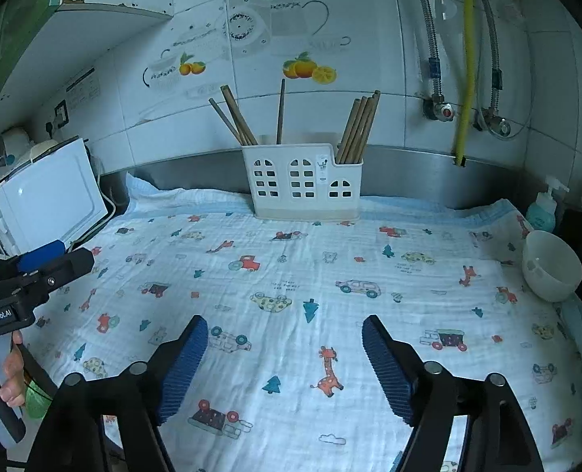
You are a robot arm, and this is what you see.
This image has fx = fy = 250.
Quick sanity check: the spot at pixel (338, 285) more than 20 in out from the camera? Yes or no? No.
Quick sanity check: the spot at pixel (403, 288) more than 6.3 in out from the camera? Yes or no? Yes.
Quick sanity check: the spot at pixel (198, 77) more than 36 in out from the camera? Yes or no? No.
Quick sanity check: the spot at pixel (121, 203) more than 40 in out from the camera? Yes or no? No.
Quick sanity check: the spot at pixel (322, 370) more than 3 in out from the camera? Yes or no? Yes.
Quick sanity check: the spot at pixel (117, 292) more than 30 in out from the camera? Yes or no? No.
